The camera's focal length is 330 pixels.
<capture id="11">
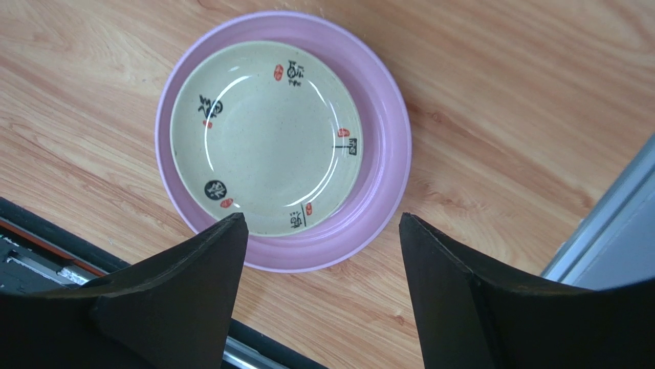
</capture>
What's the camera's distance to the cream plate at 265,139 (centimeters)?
27.2 centimeters.
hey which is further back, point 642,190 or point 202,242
Point 642,190.
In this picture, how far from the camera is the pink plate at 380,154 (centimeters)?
26.2 centimeters.
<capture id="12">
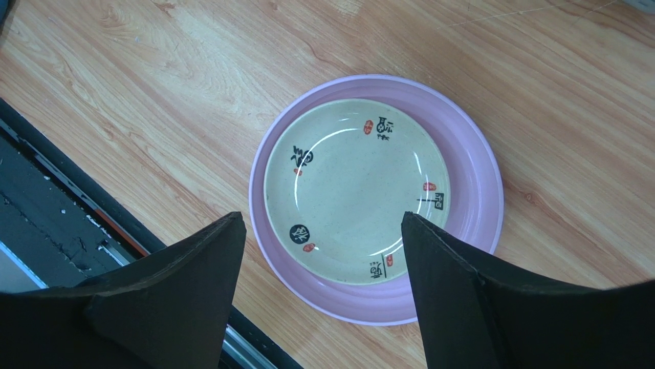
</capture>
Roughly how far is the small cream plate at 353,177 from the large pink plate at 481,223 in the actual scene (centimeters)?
10.5 centimeters.
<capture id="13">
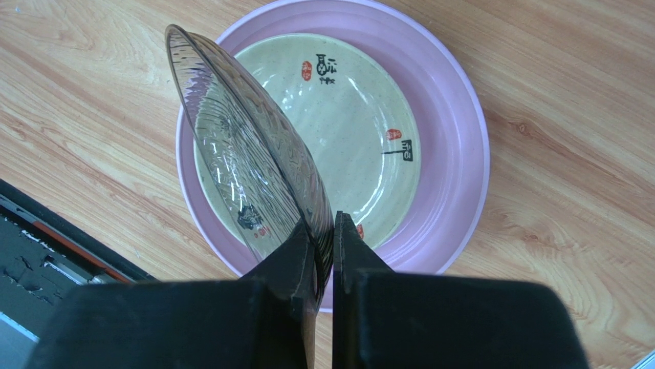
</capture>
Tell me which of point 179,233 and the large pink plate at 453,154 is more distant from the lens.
Point 179,233.
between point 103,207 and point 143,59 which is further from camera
Point 103,207.
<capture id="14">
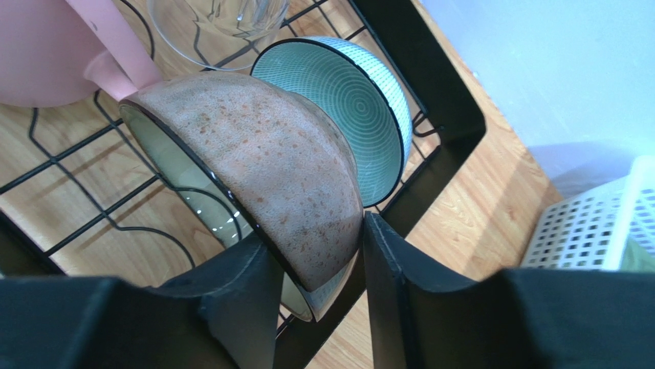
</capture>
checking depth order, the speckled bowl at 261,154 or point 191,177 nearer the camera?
The speckled bowl at 261,154.
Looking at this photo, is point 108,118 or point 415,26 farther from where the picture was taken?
Point 415,26.
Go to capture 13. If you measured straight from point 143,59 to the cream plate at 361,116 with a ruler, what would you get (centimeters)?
17.1 centimeters.
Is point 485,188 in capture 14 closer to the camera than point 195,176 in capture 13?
No.
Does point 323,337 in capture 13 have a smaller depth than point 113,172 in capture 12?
Yes.
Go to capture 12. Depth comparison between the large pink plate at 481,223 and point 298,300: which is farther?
Point 298,300.
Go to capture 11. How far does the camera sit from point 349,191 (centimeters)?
27.1 centimeters.
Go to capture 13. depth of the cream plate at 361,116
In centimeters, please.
21.1 centimeters.
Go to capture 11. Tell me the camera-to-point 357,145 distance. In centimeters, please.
26.4 centimeters.
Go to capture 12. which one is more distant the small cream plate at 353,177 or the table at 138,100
The table.
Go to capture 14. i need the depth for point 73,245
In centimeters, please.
18.9 centimeters.
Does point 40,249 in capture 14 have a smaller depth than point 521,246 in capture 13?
Yes.
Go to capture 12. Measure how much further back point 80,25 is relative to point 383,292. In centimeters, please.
5.9 centimeters.
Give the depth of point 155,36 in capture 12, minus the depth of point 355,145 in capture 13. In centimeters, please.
10.1 centimeters.
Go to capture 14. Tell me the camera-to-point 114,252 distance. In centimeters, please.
19.7 centimeters.
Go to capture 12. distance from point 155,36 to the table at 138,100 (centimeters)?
6.6 centimeters.
